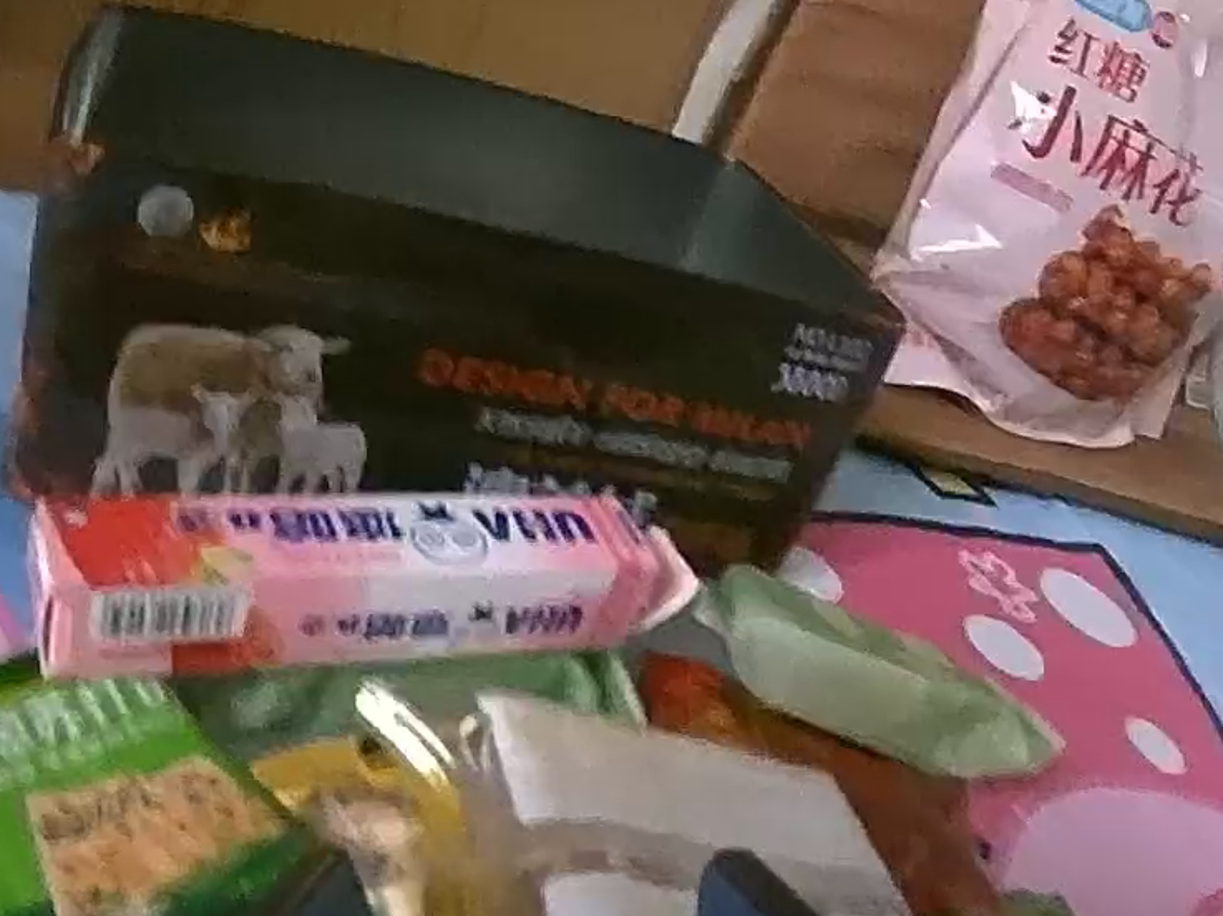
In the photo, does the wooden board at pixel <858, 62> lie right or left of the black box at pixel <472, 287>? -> Right.
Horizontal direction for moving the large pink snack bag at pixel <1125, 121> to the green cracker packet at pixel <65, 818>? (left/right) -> Left.
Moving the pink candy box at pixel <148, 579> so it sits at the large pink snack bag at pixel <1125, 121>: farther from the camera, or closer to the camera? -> Farther.
